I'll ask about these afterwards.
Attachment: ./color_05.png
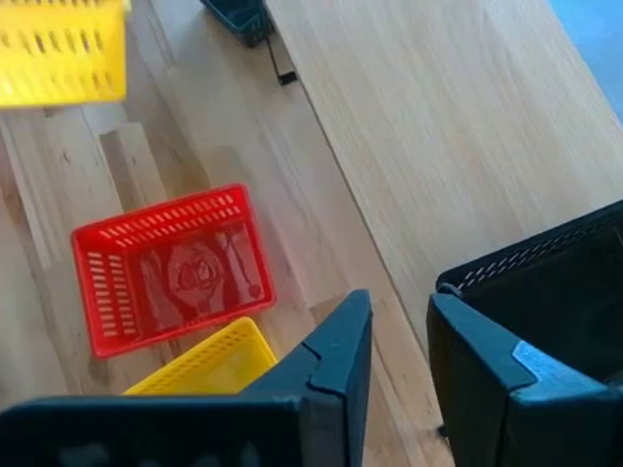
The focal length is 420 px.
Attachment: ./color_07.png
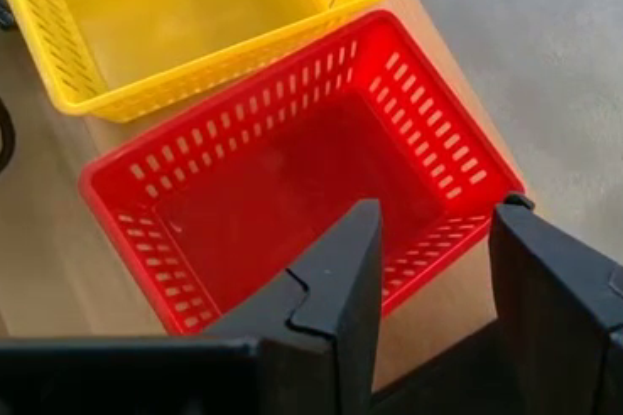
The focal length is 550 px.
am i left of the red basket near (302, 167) Nope.
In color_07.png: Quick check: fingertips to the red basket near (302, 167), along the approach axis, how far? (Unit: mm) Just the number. 168
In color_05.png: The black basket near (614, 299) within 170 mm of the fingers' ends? Nope.
